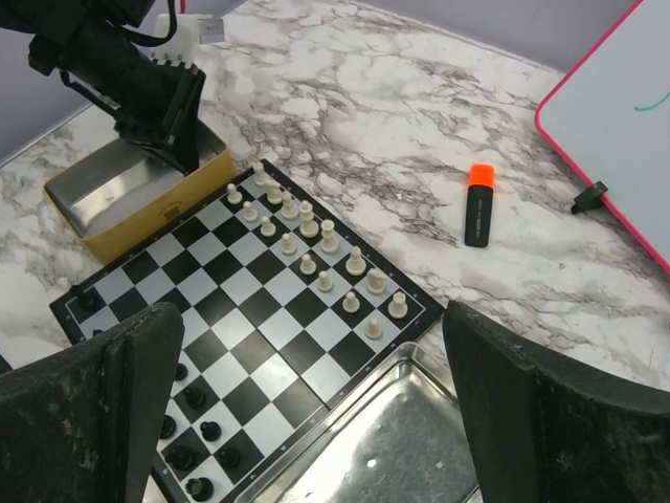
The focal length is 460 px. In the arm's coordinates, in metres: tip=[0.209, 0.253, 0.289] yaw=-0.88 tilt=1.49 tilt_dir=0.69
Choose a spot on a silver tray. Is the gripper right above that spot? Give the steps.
Silver tray: pixel (383, 455)
Spot straight below the gripper: (344, 469)
Gap right in the picture ≈ 0.032 m
Gap up in the picture ≈ 0.010 m
Picture right, in the arm's axes = (cos(yaw), sin(yaw)) = (cos(-0.88), sin(-0.88)) = (0.637, -0.771)
Picture up, in the arm's axes = (-sin(yaw), cos(yaw)) = (0.771, 0.637)
Move = gap right × picture right + gap up × picture up = 0.032 × (0.637, -0.771) + 0.010 × (0.771, 0.637) = (0.028, -0.018) m
Goal = tip + move = (0.209, 0.253) + (0.028, -0.018) = (0.237, 0.235) m
Distance to move = √(0.028² + (-0.018)²) = 0.033 m
Lined up (within 0.02 m)? 0.033 ≥ 0.02, so no
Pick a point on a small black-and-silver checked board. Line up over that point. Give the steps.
Small black-and-silver checked board: pixel (278, 351)
Spot straight below the gripper: (344, 469)
Gap right in the picture ≈ -0.056 m
Gap up in the picture ≈ 0.097 m
Picture right, in the arm's axes = (cos(yaw), sin(yaw)) = (cos(-0.88), sin(-0.88)) = (0.637, -0.771)
Picture up, in the arm's axes = (-sin(yaw), cos(yaw)) = (0.771, 0.637)
Move = gap right × picture right + gap up × picture up = -0.056 × (0.637, -0.771) + 0.097 × (0.771, 0.637) = (0.039, 0.105) m
Goal = tip + move = (0.209, 0.253) + (0.039, 0.105) = (0.248, 0.358) m
Distance to move = √(0.039² + 0.105²) = 0.112 m
Lined up already (within 0.02 m)? 0.112 ≥ 0.02, so no
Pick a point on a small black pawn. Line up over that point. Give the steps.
Small black pawn: pixel (229, 456)
Spot straight below the gripper: (344, 469)
Gap right in the picture ≈ -0.091 m
Gap up in the picture ≈ 0.008 m
Picture right, in the arm's axes = (cos(yaw), sin(yaw)) = (cos(-0.88), sin(-0.88)) = (0.637, -0.771)
Picture up, in the arm's axes = (-sin(yaw), cos(yaw)) = (0.771, 0.637)
Move = gap right × picture right + gap up × picture up = -0.091 × (0.637, -0.771) + 0.008 × (0.771, 0.637) = (-0.052, 0.075) m
Goal = tip + move = (0.209, 0.253) + (-0.052, 0.075) = (0.157, 0.328) m
Distance to move = √((-0.052)² + 0.075²) = 0.091 m
Lined up already (within 0.02 m)? 0.091 ≥ 0.02, so no
